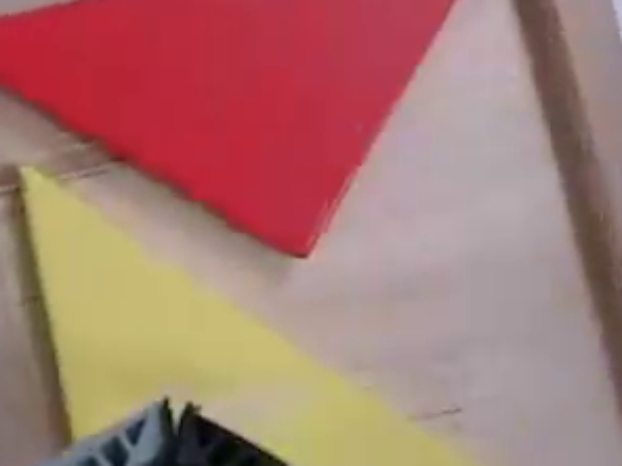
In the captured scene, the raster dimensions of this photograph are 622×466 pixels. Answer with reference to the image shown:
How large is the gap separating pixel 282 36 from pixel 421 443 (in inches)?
2.84

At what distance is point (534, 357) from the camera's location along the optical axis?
16.6cm

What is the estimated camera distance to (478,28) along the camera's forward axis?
0.549 feet

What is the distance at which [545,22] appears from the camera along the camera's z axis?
0.552 ft

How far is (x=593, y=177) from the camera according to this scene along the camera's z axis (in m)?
0.168

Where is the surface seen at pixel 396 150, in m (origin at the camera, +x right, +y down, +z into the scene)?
(0.014, -0.014, 0.164)

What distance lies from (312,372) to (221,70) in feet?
0.172

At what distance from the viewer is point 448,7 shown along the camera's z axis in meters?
0.162

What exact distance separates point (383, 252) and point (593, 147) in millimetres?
40

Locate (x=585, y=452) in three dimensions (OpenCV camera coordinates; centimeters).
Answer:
(4.7, 3.8, 16.6)

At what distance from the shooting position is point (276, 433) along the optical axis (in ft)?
0.519

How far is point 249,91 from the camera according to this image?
15.6 centimetres

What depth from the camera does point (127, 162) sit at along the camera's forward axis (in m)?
0.157

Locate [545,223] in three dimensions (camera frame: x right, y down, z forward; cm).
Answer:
(4.0, -0.2, 16.7)

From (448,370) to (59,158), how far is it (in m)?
0.075

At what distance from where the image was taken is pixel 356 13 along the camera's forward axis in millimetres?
159

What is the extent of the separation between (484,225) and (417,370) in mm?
27

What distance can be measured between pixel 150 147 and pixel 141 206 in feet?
0.034
